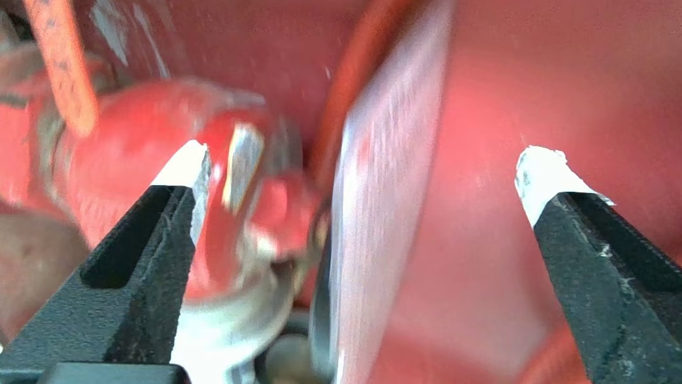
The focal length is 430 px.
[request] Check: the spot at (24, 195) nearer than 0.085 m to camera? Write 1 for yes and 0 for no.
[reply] 0
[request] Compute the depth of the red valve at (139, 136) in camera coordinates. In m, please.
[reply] 0.178
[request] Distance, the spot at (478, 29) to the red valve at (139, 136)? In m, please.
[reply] 0.162
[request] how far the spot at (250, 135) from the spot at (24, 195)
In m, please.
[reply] 0.124
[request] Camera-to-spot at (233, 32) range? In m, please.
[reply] 0.252
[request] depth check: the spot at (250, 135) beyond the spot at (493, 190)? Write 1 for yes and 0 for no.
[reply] 0
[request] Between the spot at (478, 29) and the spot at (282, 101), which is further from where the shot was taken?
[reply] spot at (282, 101)
